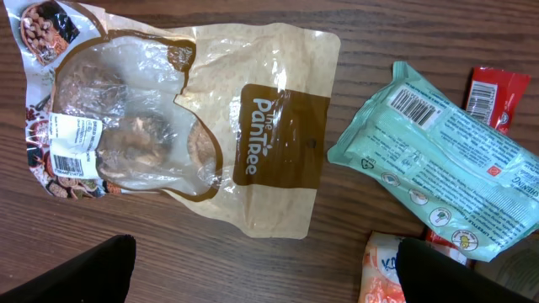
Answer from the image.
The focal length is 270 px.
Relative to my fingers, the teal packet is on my right.
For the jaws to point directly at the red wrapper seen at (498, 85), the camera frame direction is up.
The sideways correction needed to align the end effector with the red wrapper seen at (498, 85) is 0.152 meters right.
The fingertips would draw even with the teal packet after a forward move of 0.076 meters.
